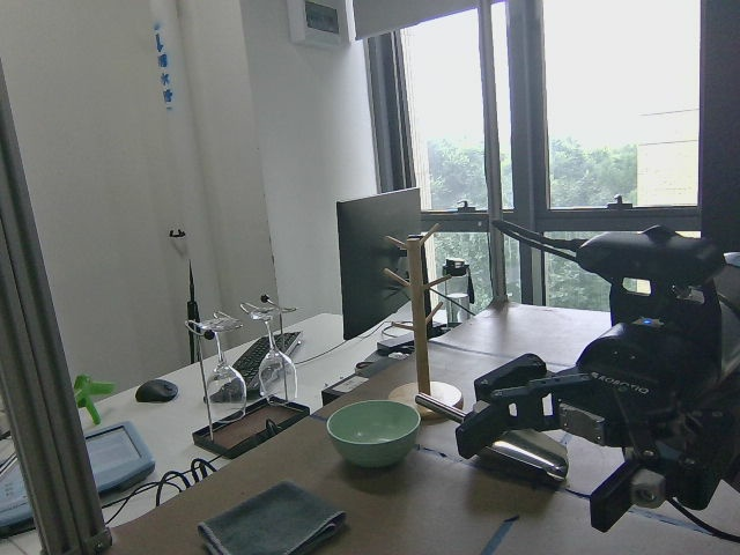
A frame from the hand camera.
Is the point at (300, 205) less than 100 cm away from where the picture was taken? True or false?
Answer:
False
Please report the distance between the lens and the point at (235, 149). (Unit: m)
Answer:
2.530 m
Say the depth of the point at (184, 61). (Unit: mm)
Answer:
2535 mm
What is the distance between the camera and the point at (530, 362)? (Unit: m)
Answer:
0.411 m
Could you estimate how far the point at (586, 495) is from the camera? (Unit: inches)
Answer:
25.5 in
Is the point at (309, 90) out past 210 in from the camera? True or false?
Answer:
False
